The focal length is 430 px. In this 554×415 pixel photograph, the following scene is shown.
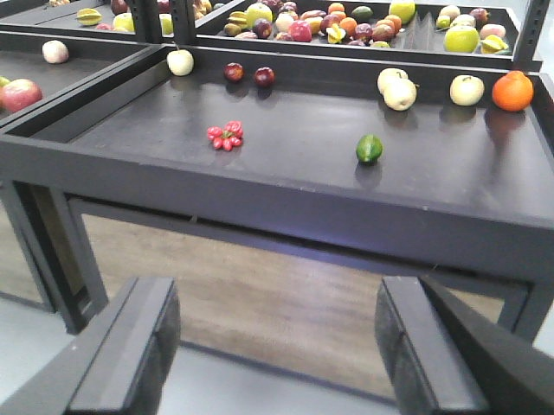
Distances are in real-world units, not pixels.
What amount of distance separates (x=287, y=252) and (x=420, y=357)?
0.812 metres

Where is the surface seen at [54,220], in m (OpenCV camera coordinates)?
(-0.614, 0.074, 1.188)

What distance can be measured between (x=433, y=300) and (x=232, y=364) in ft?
4.208

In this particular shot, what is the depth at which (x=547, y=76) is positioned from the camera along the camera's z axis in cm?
113.2

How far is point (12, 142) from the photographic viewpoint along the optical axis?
86.6 cm

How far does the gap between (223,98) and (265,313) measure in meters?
0.608

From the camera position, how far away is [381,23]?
162.3 cm

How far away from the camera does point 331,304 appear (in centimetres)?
94.3

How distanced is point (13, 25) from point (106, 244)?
3.792 ft

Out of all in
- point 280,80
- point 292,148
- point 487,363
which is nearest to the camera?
point 487,363

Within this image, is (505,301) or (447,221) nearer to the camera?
(447,221)

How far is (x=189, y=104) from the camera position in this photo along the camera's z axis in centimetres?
119.7

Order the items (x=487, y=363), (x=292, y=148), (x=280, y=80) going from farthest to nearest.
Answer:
(x=280, y=80), (x=292, y=148), (x=487, y=363)

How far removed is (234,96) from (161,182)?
0.523 m

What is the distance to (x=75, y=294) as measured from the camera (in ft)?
4.374

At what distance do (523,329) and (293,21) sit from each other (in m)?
1.365

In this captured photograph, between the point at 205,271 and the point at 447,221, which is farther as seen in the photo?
the point at 205,271

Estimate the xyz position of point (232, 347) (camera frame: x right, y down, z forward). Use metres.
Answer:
(-0.118, 0.413, 1.151)

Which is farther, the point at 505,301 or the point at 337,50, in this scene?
the point at 337,50

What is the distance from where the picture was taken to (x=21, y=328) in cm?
140.1

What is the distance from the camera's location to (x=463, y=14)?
72.58 inches

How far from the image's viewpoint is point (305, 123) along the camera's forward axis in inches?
42.60

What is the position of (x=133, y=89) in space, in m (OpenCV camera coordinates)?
(-0.411, -0.303, 1.235)
